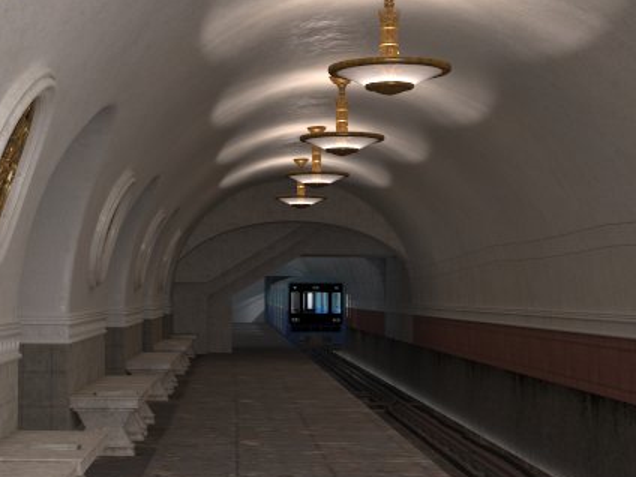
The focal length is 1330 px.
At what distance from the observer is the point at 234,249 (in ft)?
102

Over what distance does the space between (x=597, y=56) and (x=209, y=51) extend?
3.29 m

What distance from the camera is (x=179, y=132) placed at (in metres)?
14.7

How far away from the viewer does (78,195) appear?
1125 cm

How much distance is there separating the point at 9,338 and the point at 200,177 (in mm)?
12834

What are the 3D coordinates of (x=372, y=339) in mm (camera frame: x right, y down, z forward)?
(1645, 3088, 41070)

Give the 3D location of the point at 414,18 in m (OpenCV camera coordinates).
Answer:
(0.90, -2.06, 12.54)

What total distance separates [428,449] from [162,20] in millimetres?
14554

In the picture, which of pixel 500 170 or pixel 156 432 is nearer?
pixel 156 432

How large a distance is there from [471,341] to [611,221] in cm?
950

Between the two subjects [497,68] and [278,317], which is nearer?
[497,68]

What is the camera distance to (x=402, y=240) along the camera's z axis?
29.9m

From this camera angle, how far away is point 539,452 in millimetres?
18919

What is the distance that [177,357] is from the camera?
778 inches

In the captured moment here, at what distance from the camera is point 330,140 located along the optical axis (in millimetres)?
15527

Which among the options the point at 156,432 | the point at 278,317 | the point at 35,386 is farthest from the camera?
the point at 278,317

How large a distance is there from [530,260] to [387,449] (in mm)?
6788

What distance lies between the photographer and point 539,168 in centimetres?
1588

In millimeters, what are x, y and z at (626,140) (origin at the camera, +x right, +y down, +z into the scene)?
(2822, -909, 12561)

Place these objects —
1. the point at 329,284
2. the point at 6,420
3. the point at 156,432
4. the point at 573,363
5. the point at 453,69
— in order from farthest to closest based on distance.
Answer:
the point at 329,284 → the point at 573,363 → the point at 453,69 → the point at 156,432 → the point at 6,420

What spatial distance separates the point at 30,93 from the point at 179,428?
25.2ft

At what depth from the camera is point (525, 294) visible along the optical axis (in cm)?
1917

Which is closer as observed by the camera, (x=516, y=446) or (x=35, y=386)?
(x=35, y=386)
